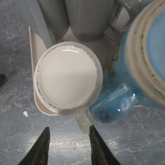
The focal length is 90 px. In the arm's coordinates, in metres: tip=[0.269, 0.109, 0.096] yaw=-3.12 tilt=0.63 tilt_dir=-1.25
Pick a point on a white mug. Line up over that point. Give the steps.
White mug: at (66, 77)
Spot straight below the gripper: (77, 113)
Error right in the image ≈ -0.003 m
Error up in the image ≈ 0.052 m
Image right, in the arm's axes = (cos(yaw), sin(yaw)) = (cos(-3.12), sin(-3.12)) = (-1.000, -0.022)
Image up, in the arm's axes = (-sin(yaw), cos(yaw)) = (0.022, -1.000)
Move = error right * image right + error up * image up = -0.003 * (-1.000, -0.022) + 0.052 * (0.022, -1.000) = (0.004, -0.052) m
Target = tip + move = (0.269, 0.109) + (0.004, -0.052) = (0.273, 0.057) m
Length of the move = sqrt(0.004^2 + (-0.052)^2) = 0.052 m
Lined up before moving (within 0.02 m)? 0.052 >= 0.02, so no
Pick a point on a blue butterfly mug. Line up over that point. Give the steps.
Blue butterfly mug: at (163, 57)
Spot straight below the gripper: (77, 113)
Error right in the image ≈ 0.068 m
Error up in the image ≈ 0.059 m
Image right, in the arm's axes = (cos(yaw), sin(yaw)) = (cos(-3.12), sin(-3.12)) = (-1.000, -0.022)
Image up, in the arm's axes = (-sin(yaw), cos(yaw)) = (0.022, -1.000)
Move = error right * image right + error up * image up = 0.068 * (-1.000, -0.022) + 0.059 * (0.022, -1.000) = (-0.067, -0.060) m
Target = tip + move = (0.269, 0.109) + (-0.067, -0.060) = (0.202, 0.049) m
Length of the move = sqrt((-0.067)^2 + (-0.060)^2) = 0.090 m
Lined up before moving (within 0.02 m)? 0.090 >= 0.02, so no
